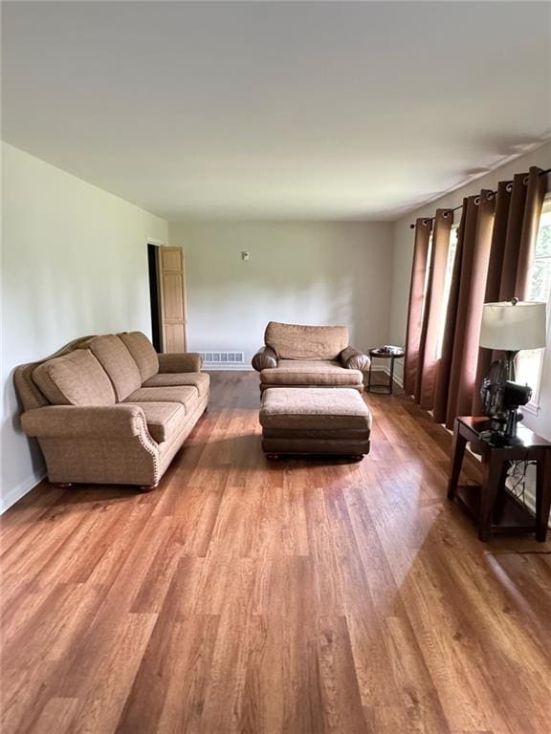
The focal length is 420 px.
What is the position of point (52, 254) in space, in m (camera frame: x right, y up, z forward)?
(-1.74, 0.87, 3.23)

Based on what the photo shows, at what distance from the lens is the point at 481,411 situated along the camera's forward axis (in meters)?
3.11

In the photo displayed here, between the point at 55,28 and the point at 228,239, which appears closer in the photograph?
the point at 55,28

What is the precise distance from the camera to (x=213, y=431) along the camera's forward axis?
410cm

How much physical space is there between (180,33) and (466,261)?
2.85 m

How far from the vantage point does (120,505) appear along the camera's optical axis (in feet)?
9.17

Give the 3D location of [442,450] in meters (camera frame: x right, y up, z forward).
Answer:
(1.46, -0.73, 3.65)

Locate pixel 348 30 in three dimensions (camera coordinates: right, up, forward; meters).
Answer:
(0.26, 1.18, 1.45)

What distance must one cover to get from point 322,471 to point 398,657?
1650 millimetres

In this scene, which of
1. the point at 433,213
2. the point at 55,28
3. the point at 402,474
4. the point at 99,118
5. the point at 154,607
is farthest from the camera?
the point at 433,213

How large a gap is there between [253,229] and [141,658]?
5898 millimetres

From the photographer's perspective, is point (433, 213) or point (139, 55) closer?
point (139, 55)

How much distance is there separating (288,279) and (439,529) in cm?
484

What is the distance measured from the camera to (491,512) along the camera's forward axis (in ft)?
7.77

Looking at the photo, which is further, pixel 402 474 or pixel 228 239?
pixel 228 239

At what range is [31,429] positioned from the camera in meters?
2.76

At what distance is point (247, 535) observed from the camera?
96.4 inches

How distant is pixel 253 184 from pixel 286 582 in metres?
3.34

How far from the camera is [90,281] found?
3895 mm

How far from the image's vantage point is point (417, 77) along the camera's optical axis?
1.80 m

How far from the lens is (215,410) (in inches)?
187

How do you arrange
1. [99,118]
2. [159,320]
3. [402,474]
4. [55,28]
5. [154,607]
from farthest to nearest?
[159,320], [402,474], [99,118], [154,607], [55,28]

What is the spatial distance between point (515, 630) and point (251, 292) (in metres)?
5.61
